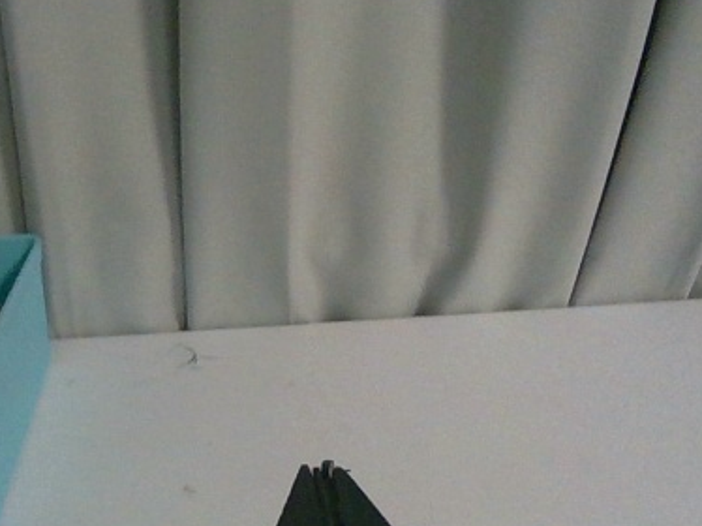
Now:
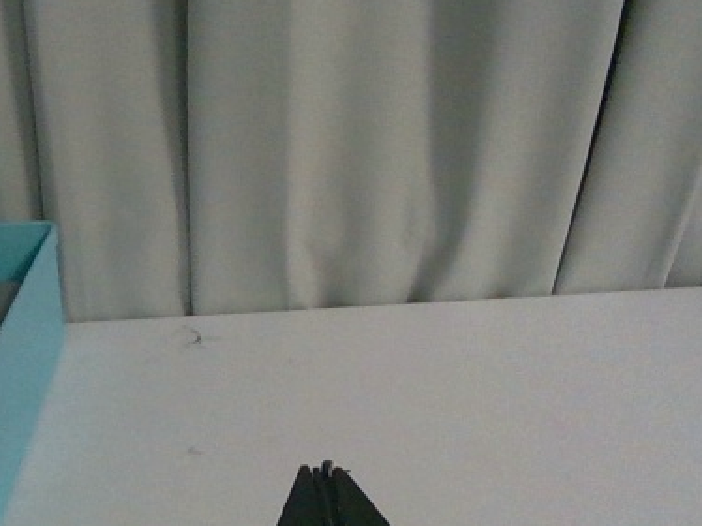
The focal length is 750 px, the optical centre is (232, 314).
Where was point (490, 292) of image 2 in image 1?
[505, 304]
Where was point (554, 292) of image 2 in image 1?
[572, 303]
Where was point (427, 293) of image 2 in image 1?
[436, 306]
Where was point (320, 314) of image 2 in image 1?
[323, 329]
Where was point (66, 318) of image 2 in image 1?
[52, 334]
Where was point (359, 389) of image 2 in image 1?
[366, 415]
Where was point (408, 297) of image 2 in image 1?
[416, 310]
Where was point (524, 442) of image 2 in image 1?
[545, 476]
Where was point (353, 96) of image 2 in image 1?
[360, 99]
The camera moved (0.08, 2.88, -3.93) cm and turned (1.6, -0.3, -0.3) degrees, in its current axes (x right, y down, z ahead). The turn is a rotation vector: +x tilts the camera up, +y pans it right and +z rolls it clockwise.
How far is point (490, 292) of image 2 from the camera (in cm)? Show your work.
In image 1: (505, 304)
Lens distortion: small
Without the rotation = (505, 304) rotated by (-1.6, 0.3, 0.3) degrees = (509, 326)
Parallax in y = 326 - 292 = 34 px
Pixels from centre = 326 - 314 = 12 px
Depth = (focal length * move down - pixels from centre * move ahead) / parallax = (750 * 2.88 - 12 * (-3.93)) / 34 = (2160 - (-47.16)) / 34 = 2207.16 / 34 = 64.9 cm
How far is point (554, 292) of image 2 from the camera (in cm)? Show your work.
In image 1: (572, 303)
Lens distortion: small
Without the rotation = (572, 303) rotated by (-1.6, 0.3, 0.3) degrees = (577, 326)
Parallax in y = 326 - 292 = 34 px
Pixels from centre = 326 - 314 = 12 px
Depth = (focal length * move down - pixels from centre * move ahead) / parallax = (750 * 2.88 - 12 * (-3.93)) / 34 = (2160 - (-47.16)) / 34 = 2207.16 / 34 = 64.9 cm
